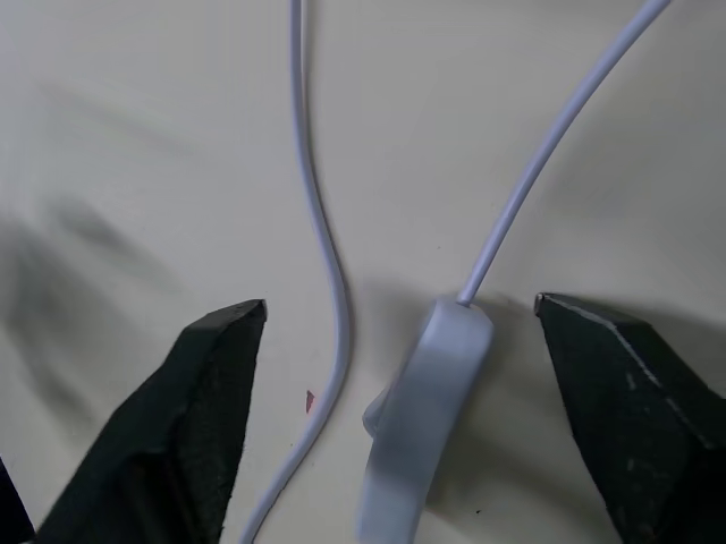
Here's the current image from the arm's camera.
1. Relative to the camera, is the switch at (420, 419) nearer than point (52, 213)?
Yes.
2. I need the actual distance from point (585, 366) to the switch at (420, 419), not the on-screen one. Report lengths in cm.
4 cm.
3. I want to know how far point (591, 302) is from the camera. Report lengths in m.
0.10 m.
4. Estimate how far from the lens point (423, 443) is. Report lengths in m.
0.10 m.
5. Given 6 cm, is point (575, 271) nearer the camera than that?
No.
